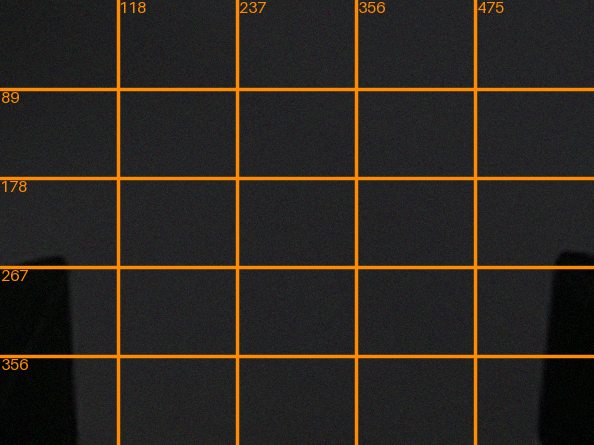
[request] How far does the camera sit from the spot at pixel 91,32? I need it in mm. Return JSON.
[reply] {"value_mm": 389}
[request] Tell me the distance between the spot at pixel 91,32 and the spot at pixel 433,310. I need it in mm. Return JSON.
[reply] {"value_mm": 188}
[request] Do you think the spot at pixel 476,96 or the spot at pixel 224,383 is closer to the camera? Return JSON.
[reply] {"value": "spot at pixel 224,383"}
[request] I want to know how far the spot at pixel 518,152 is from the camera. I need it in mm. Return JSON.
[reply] {"value_mm": 346}
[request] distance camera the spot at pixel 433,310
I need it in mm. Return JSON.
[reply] {"value_mm": 309}
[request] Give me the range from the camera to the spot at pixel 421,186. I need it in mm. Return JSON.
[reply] {"value_mm": 338}
